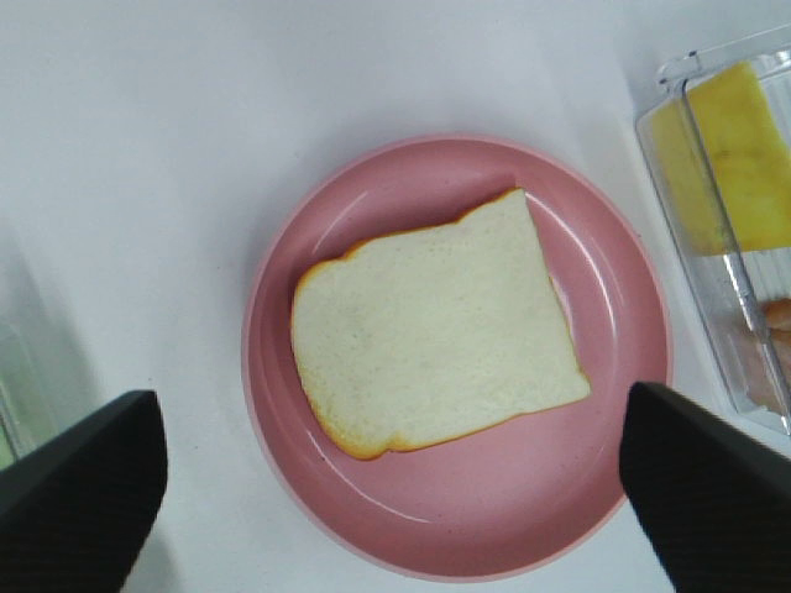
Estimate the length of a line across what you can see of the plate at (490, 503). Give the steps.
True span ≈ 20.4 cm
Edge pixels: (375, 560), (529, 150)
Apparent span = sqrt((529 - 375)^2 + (560 - 150)^2) = 438 px
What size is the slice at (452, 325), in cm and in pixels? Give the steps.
True span ≈ 12.7 cm
Edge pixels: (301, 376), (553, 292)
Apparent span = sqrt((553 - 301)^2 + (376 - 292)^2) = 266 px
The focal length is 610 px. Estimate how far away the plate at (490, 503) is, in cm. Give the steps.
Distance from the camera = focal length * true span / apparent span = 610 * 20.4 / 438 = 28.4 cm
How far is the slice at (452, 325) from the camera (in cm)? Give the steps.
Distance from the camera = focal length * true span / apparent span = 610 * 12.7 / 266 = 29.1 cm
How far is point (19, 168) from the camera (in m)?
0.292
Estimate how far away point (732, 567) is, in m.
0.088
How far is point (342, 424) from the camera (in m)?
0.283
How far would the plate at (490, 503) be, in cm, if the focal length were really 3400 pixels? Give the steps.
Distance from the camera = focal length * true span / apparent span = 3400 * 20.4 / 438 = 158.4 cm
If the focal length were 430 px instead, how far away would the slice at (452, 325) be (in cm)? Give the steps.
Distance from the camera = focal length * true span / apparent span = 430 * 12.7 / 266 = 20.5 cm
